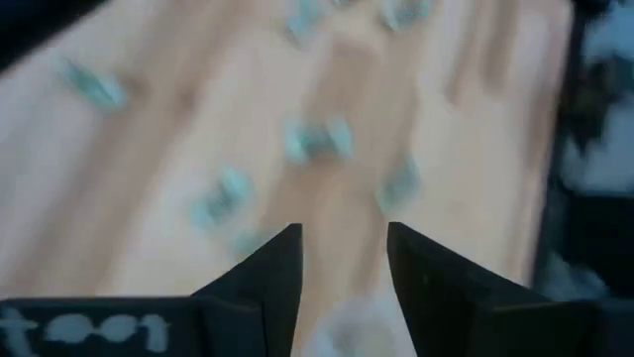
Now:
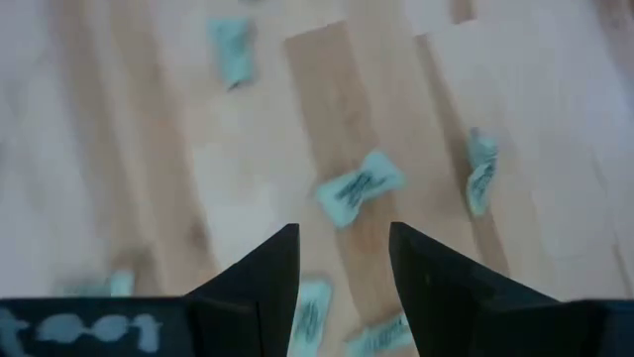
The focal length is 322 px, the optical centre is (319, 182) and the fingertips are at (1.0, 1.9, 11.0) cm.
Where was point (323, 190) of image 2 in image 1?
[294, 131]
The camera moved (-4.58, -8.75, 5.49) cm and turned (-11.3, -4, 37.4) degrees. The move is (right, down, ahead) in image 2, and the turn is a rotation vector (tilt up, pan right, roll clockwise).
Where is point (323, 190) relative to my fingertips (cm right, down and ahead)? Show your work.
Match in image 1: (294, 131)
Lens distortion: small
Without the rotation = (294, 131) rotated by (11.3, 4, -37.4) degrees = (267, 88)
Parallax in y = 88 - 190 = -102 px
Pixels from centre = 88 - 182 = -94 px
Depth = (focal length × move down - pixels from centre × move ahead) / parallax = (322 × (-8.75) - (-94) × 5.49) / (-102) = (-2817.5 - (-516.06)) / (-102) = -2301.44 / (-102) = 22.6 cm
Right of the camera = (x - centre x) × depth / focal length = (323 - 319) × 22.6 / 322 = 0.3 cm
Down from the camera = (y - centre y) × depth / focal length = (190 - 182) × 22.6 / 322 = 0.6 cm
Offset = (right, down, depth) - fingertips = (0.3, 0.6, 22.6) - (1.0, 1.9, 11.0) = (-0.7, -1.3, 11.6) cm
Would the fingertips close on that exact spot? no
